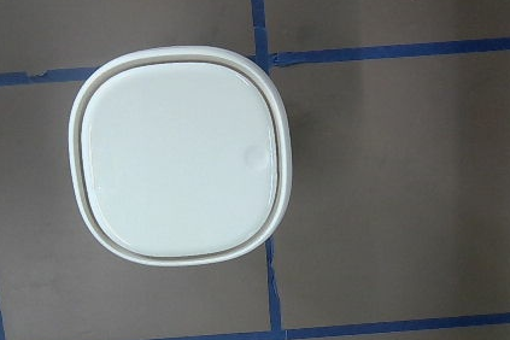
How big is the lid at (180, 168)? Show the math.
True span ≈ 12.9 cm
Endpoints: (170, 48), (189, 265)
Span in the image = √((189 - 170)² + (265 - 48)²) = 218 px
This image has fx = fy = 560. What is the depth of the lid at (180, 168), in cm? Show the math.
Distance from the camera = focal length · true span / span in the image = 560 · 12.9 / 218 = 33.1 cm
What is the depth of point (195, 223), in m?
0.34
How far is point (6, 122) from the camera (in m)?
0.46
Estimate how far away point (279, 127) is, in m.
0.33
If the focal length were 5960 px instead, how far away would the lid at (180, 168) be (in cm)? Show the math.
Distance from the camera = focal length · true span / span in the image = 5960 · 12.9 / 218 = 352.7 cm
